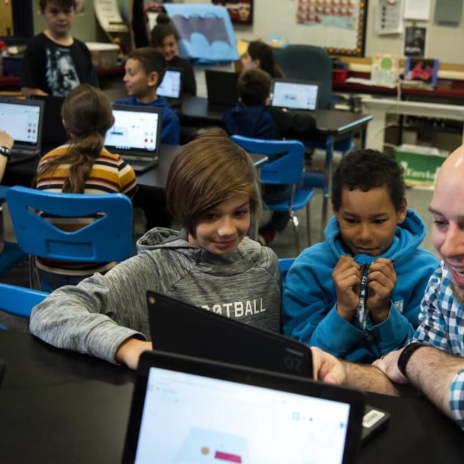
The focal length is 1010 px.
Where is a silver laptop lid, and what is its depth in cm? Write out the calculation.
Pixel: (135, 131)
Edge pixels: (105, 139), (162, 123)
Span in pixels = √((162 − 105)² + (139 − 123)²) = 59 px
Real span ≈ 21.3 cm
Distance = focal length × real span / span in pixels = 1010 × 21.3 / 59 = 364.6 cm
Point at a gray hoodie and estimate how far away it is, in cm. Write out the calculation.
Pixel: (167, 275)
Edge pixels: (31, 321), (279, 267)
Span in pixels = √((279 − 31)² + (321 − 267)²) = 254 px
Real span ≈ 54.9 cm
Distance = focal length × real span / span in pixels = 1010 × 54.9 / 254 = 218.3 cm
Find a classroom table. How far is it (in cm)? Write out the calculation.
Pixel: (323, 128)
Edge pixels: (175, 107), (363, 147)
Span in pixels = √((363 − 175)² + (147 − 107)²) = 192 px
Real span ≈ 89.7 cm
Distance = focal length × real span / span in pixels = 1010 × 89.7 / 192 = 471.9 cm
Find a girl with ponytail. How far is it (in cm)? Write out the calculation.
Pixel: (82, 174)
Edge pixels: (66, 284), (94, 88)
Span in pixels = √((94 − 66)² + (284 − 88)²) = 198 px
Real span ≈ 59.8 cm
Distance = focal length × real span / span in pixels = 1010 × 59.8 / 198 = 305.0 cm
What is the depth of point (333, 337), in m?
2.197
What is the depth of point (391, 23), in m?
6.363
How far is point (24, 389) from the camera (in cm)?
188.6
